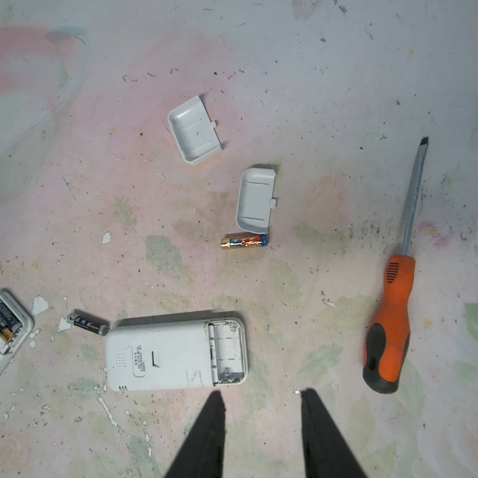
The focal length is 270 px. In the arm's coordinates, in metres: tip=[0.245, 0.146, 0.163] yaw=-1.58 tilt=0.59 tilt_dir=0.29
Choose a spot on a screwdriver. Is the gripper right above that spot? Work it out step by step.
Screwdriver: at (386, 342)
Spot straight below the gripper: (289, 326)
Gap right in the image ≈ 0.075 m
Gap up in the image ≈ -0.005 m
Image right, in the arm's axes = (cos(yaw), sin(yaw)) = (cos(-1.58), sin(-1.58)) = (-0.009, -1.000)
Image up, in the arm's axes = (-sin(yaw), cos(yaw)) = (1.000, -0.009)
Move = gap right × image right + gap up × image up = 0.075 × (-0.009, -1.000) + (-0.005) × (1.000, -0.009) = (-0.006, -0.075) m
New position = tip + move = (0.245, 0.146) + (-0.006, -0.075) = (0.239, 0.071) m
Length of the move = √((-0.006)² + (-0.075)²) = 0.075 m
Lined up (within 0.02 m)? 0.075 ≥ 0.02, so no
